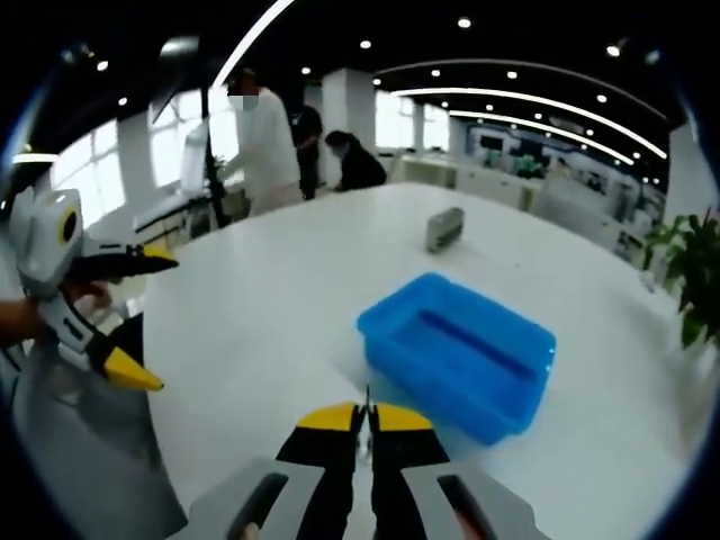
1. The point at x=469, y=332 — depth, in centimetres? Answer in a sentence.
The point at x=469, y=332 is at a depth of 25.2 cm.
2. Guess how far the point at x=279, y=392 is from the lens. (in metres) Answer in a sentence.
The point at x=279, y=392 lies at roughly 0.205 m from the camera.
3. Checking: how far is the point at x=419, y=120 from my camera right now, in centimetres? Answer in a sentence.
The point at x=419, y=120 has a depth from the camera of 446.5 cm.
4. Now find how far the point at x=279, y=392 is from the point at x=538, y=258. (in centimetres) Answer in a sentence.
From the point at x=538, y=258 to the point at x=279, y=392 it is 55.1 cm.
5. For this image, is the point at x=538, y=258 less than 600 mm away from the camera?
Yes
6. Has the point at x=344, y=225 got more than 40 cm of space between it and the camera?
Yes
